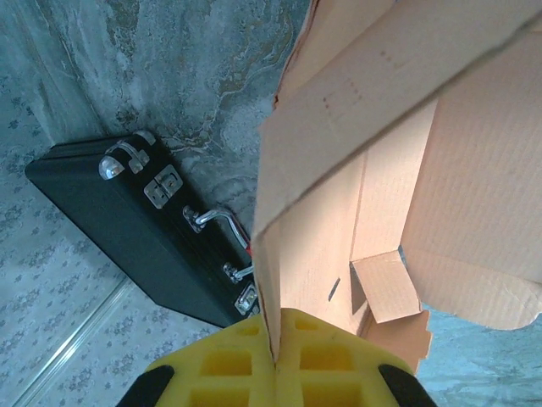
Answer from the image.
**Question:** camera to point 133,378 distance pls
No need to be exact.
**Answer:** 71 centimetres

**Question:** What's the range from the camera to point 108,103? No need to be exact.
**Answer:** 33 centimetres

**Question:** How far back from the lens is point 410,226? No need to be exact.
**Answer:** 21 centimetres

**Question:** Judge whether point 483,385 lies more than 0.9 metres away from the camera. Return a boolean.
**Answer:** False

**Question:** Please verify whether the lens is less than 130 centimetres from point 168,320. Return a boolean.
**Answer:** True

